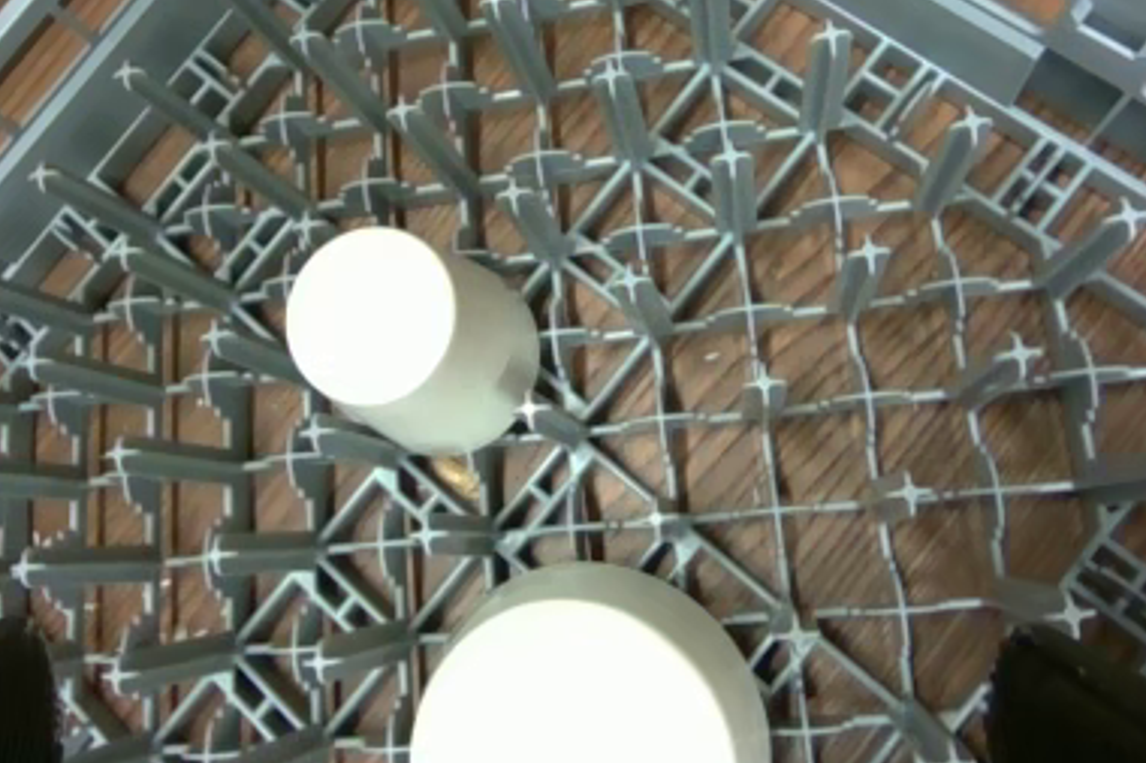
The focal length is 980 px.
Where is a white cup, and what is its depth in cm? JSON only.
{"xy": [411, 324], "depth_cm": 30.4}
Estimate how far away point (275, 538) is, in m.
0.38
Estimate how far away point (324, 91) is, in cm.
45.9
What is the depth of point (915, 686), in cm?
34.9
